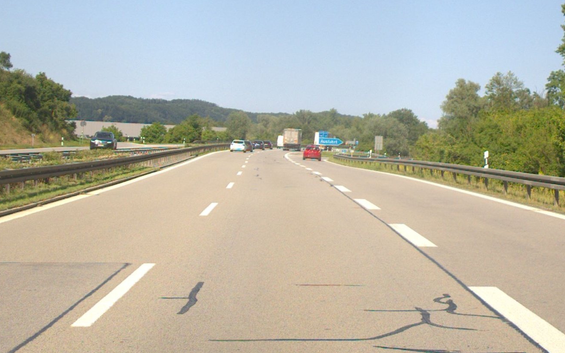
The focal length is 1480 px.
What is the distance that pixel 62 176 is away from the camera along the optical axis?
139 feet

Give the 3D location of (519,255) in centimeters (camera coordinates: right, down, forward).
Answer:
(320, 106, 1994)

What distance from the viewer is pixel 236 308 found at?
1348cm

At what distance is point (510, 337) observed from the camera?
454 inches

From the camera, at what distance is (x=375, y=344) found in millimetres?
11193

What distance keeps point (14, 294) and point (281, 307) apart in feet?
9.14

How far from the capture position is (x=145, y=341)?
11215 millimetres

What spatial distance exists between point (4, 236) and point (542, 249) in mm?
8223

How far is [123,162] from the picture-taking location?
52.7m

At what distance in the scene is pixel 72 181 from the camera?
41141mm

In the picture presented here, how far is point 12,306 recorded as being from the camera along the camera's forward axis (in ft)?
44.2

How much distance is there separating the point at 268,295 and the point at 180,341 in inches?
129

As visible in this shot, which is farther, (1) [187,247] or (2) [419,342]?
(1) [187,247]

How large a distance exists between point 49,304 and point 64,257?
204 inches

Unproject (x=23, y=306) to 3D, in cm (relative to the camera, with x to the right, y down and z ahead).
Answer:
(-235, 117, 1348)

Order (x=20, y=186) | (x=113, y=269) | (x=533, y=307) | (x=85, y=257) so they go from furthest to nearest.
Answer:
(x=20, y=186)
(x=85, y=257)
(x=113, y=269)
(x=533, y=307)

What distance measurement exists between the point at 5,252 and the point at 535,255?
23.2 ft

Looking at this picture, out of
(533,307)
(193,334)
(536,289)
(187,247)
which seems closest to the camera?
(193,334)

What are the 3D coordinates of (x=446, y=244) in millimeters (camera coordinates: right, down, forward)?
(2440, 997, 21997)

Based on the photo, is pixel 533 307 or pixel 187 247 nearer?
pixel 533 307

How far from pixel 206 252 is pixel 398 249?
273 cm

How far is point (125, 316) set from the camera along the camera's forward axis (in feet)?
42.0
